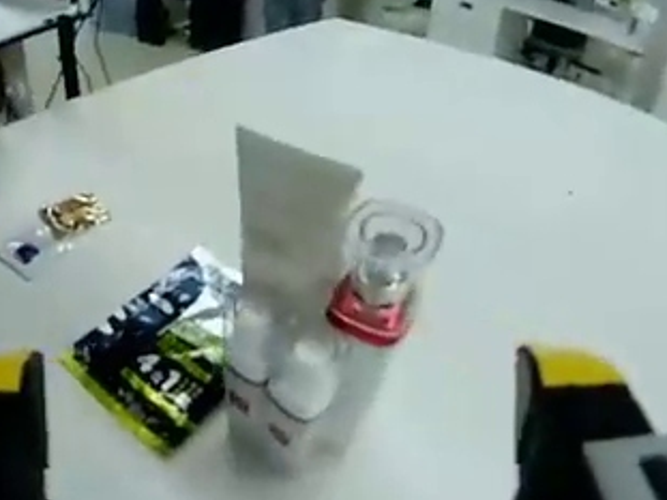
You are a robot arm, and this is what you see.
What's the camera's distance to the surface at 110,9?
About 288 cm.

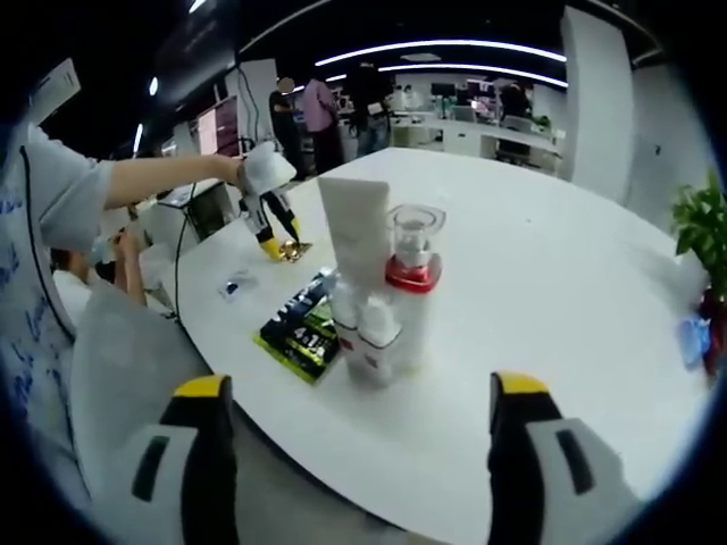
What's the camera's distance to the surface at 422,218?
About 15 cm.

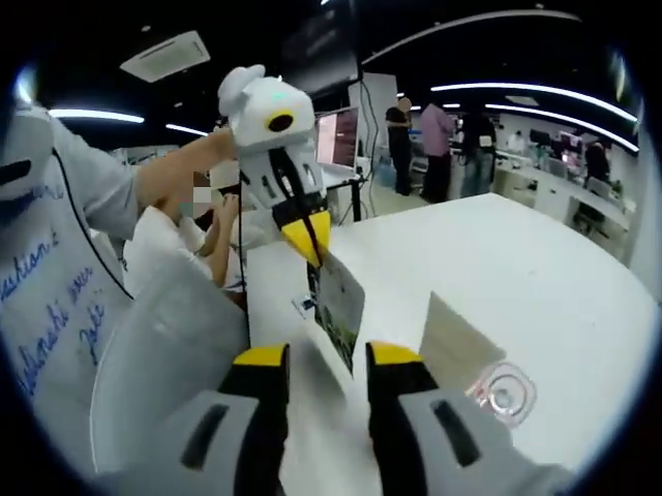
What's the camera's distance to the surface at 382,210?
About 264 cm.

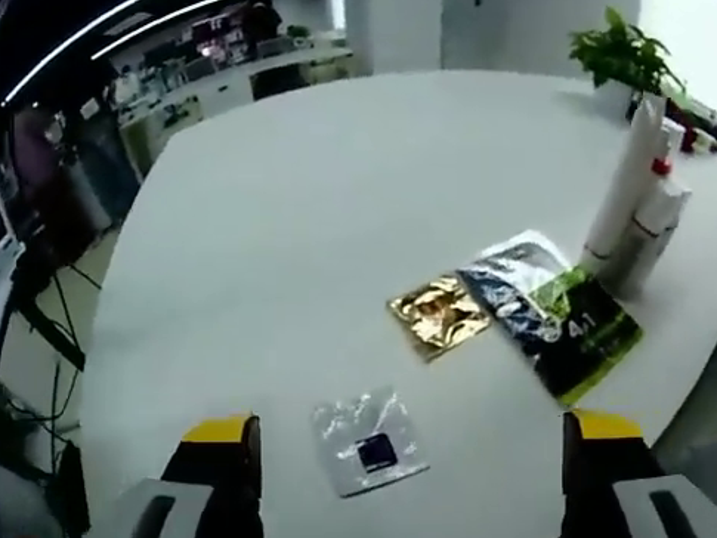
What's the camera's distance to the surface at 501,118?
About 56 cm.

